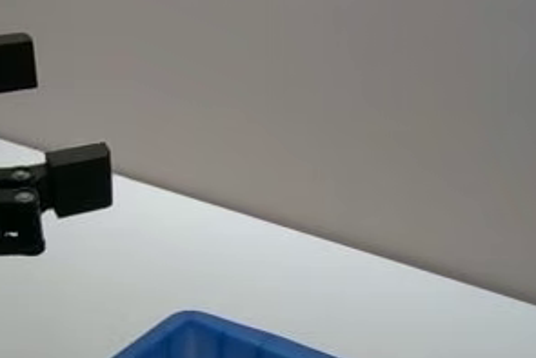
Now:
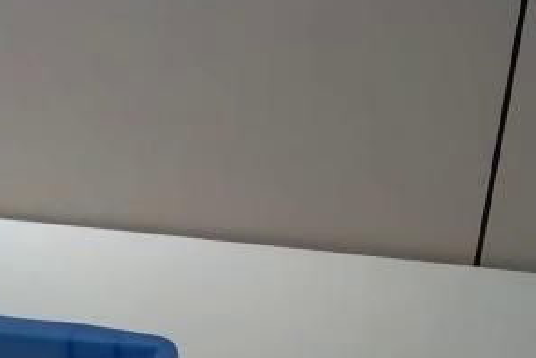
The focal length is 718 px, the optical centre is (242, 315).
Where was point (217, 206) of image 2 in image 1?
[530, 262]
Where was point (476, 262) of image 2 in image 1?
out of view
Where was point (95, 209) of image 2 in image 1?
[398, 240]
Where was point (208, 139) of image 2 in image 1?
out of view
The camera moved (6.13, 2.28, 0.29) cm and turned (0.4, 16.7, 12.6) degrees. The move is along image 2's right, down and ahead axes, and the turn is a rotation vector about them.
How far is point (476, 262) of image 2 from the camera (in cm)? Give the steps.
Same point in image 1: out of view, so can't triangulate
Depth ≈ 54.8 cm
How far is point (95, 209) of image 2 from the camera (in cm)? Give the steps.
Same point in image 1: (398, 240)
Lens distortion: small
With the camera's turn undone = (398, 240) rotated by (-0.4, -16.7, -12.6) degrees = (169, 237)
Parallax in x = 169 - 95 = 74 px
Pixels from centre = 169 - 242 = -73 px
Depth = (focal length · move right - pixels from centre · move ahead) / parallax = (718 · 6.13 - (-73) · 0.29) / 74 = (4401.34 - (-21.17)) / 74 = 4422.51 / 74 = 59.8 cm
